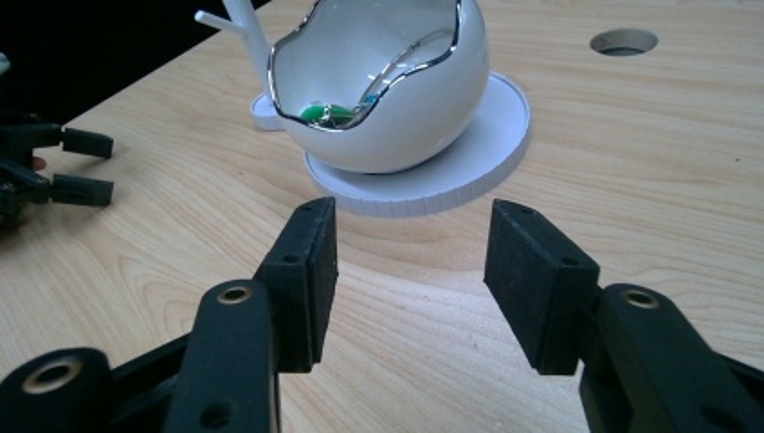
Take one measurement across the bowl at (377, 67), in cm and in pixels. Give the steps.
Real size ≈ 13.1 cm
Opposite edges: (271, 86), (483, 86)
Size in the image = 483 - 271 = 212 px
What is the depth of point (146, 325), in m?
0.24
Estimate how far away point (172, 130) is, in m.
0.41
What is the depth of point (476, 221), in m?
0.23
